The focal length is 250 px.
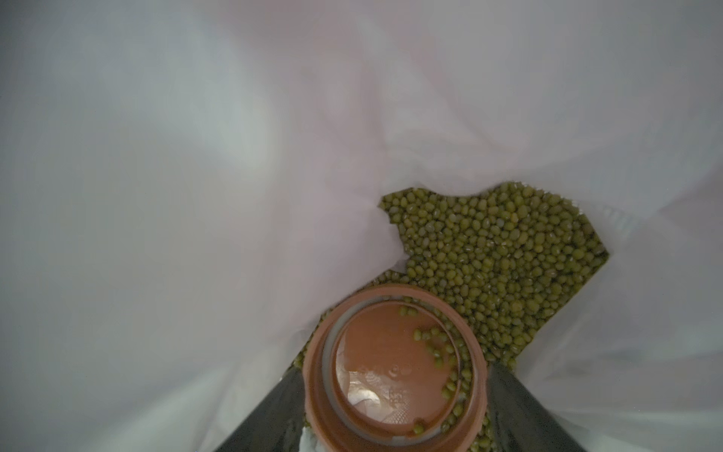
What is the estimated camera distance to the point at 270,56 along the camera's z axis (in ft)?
0.674

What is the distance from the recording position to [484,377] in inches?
5.99

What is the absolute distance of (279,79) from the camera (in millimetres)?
208

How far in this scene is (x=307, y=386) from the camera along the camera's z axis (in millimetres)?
156

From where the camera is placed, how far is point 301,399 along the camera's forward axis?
0.093m

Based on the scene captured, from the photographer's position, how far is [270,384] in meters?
0.189
